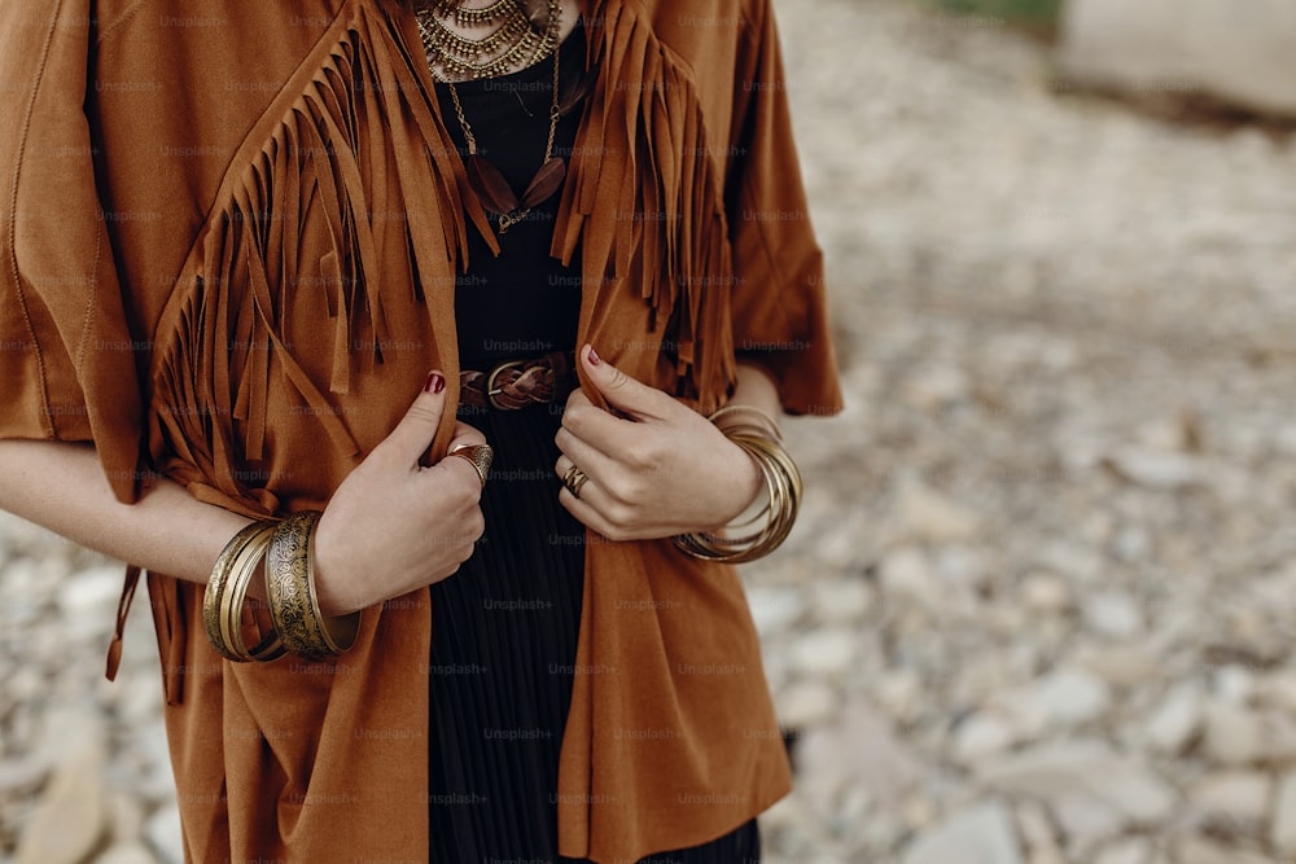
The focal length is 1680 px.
true width of the stacked gold bangle at pixel column 775, row 483: 0.070 metres
width (the braided leather belt): 0.024 metres
the stone at pixel column 1082, row 777 size along longest axis: 0.183 metres
